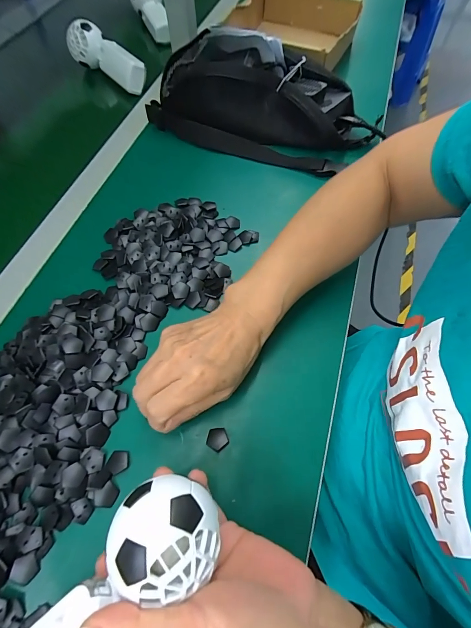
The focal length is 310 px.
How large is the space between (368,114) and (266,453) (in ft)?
5.22

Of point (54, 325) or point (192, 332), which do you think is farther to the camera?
point (54, 325)

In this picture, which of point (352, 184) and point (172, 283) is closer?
point (352, 184)

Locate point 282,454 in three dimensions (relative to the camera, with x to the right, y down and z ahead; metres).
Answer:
(0.041, 0.123, 0.268)

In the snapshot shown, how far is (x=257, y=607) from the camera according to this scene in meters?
0.15

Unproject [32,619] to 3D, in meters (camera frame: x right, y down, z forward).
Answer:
(-0.143, 0.216, 0.216)

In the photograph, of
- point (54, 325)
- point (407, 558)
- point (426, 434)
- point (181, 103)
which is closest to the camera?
point (426, 434)

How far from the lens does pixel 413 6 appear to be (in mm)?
1469

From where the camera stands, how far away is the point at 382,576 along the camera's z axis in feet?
0.81

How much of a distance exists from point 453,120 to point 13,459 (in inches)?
17.02

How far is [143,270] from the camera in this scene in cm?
34.4

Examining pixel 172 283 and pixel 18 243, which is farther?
pixel 18 243

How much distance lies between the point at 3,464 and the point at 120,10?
920 mm

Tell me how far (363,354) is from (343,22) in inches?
28.11

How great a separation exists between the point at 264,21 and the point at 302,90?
36.3 cm

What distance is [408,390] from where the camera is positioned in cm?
22.5

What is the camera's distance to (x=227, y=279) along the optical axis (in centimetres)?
34.0

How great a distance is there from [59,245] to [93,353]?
0.521 ft

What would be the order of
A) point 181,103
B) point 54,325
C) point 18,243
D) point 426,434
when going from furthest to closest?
1. point 18,243
2. point 181,103
3. point 54,325
4. point 426,434

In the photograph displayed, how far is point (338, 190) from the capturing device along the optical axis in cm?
28.7

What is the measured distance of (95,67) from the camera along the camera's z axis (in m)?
0.55

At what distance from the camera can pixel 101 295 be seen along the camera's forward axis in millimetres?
332

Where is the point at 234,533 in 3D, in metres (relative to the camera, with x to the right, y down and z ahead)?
(-0.001, 0.147, 0.205)
